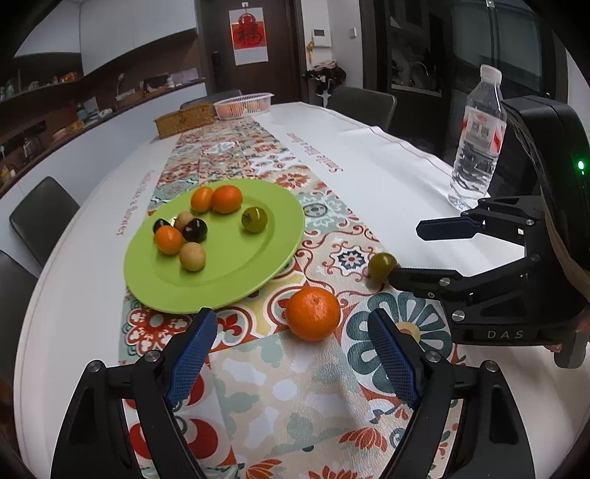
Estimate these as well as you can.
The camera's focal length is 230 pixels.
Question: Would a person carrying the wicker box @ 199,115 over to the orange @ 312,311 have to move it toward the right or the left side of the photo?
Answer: right

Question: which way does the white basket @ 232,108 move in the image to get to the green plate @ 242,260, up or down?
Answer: down

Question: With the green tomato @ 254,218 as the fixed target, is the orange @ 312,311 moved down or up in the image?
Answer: up

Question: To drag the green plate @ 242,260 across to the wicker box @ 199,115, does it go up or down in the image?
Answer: up

